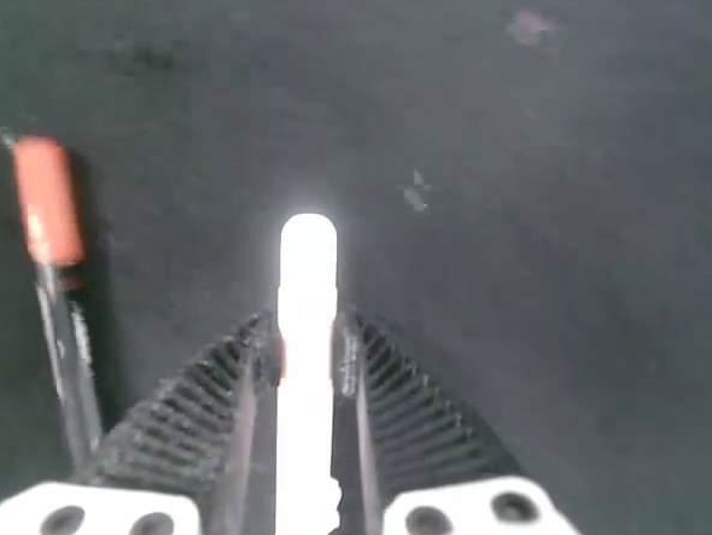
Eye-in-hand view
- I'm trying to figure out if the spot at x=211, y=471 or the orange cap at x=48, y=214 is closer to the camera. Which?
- The spot at x=211, y=471.
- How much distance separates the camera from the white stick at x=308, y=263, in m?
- The depth is 0.123 m.
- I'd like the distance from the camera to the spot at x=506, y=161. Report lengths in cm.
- Looks like 12.1 cm.
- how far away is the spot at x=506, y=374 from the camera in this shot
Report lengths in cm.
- Roughly 13.7 cm from the viewpoint.
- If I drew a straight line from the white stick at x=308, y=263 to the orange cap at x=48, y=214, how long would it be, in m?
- Somewhere around 0.055 m.
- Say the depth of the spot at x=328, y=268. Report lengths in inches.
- 4.9 in from the camera.
